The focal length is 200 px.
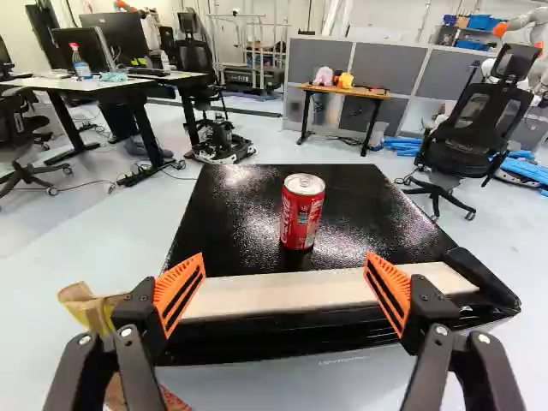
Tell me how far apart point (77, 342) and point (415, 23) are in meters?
8.119

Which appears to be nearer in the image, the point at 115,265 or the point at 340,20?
the point at 115,265

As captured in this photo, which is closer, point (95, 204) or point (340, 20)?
point (95, 204)

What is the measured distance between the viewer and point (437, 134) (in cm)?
155.9

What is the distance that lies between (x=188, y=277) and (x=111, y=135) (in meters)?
3.638

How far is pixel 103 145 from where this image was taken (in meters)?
2.532

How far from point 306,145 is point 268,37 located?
4.457 meters

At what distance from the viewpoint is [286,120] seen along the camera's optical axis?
3249mm

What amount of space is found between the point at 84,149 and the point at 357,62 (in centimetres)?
346.0

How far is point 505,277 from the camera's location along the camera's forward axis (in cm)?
128.8

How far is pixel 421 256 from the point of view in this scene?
1.055ft

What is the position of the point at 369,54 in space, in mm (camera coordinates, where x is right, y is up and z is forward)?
(1056, 1936, 2460)

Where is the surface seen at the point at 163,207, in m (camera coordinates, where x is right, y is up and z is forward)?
(-0.943, 0.048, 1.628)

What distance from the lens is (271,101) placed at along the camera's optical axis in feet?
15.633

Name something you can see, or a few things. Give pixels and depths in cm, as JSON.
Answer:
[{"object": "black fridge", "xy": [364, 206], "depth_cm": 41.9}]

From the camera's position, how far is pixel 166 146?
2.556m

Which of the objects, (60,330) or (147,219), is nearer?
(60,330)

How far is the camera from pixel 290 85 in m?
2.915
